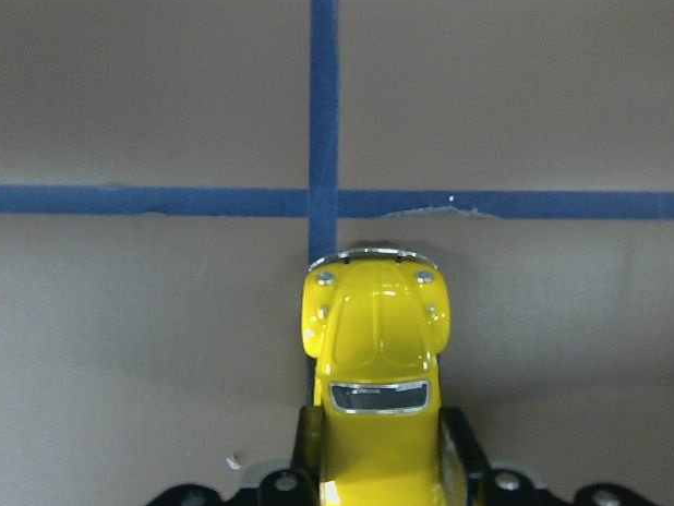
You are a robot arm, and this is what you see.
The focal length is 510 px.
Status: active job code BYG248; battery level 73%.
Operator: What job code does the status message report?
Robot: BYG248
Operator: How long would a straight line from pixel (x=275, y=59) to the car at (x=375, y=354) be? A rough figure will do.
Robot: 10 cm.
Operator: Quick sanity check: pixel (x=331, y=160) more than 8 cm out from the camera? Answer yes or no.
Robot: Yes.
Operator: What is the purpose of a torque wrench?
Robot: A torque wrench is used to tighten a fastener to a specified torque.
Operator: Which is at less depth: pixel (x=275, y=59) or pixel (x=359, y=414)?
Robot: Pixel (x=359, y=414).
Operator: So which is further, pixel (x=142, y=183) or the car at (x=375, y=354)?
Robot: Pixel (x=142, y=183).
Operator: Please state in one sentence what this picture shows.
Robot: A yellow toy car is positioned between the dark jaws of a gripper, above a greyish-brown surface marked with crossing strips of blue tape.
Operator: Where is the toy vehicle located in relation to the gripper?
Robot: The toy vehicle is between the two jaws of the gripper.
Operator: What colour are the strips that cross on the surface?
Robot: The strips are blue.
